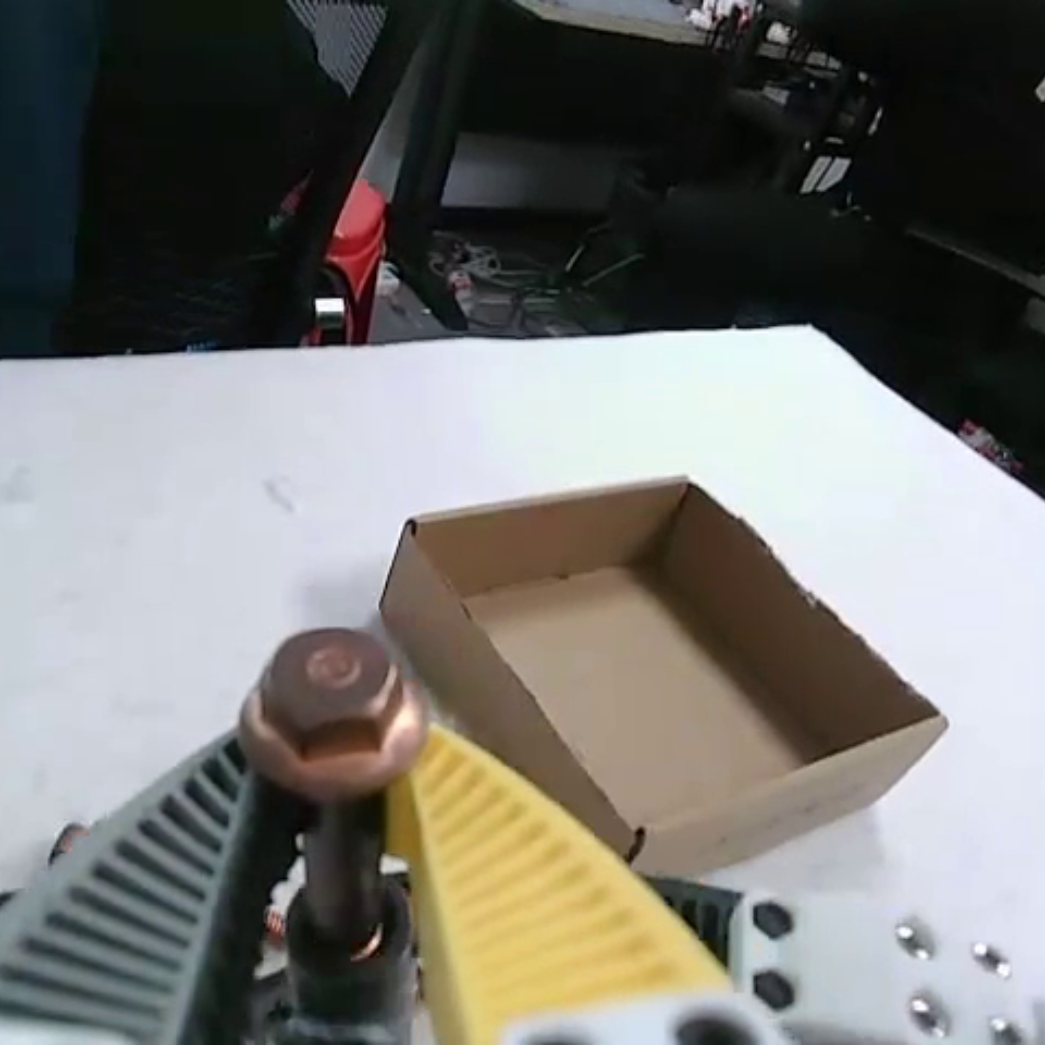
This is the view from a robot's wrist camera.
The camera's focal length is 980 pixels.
Query: Edge to edge, how wide is the copper bolt at column 334, row 723? Give it in cm. Just the number.
Result: 1.8
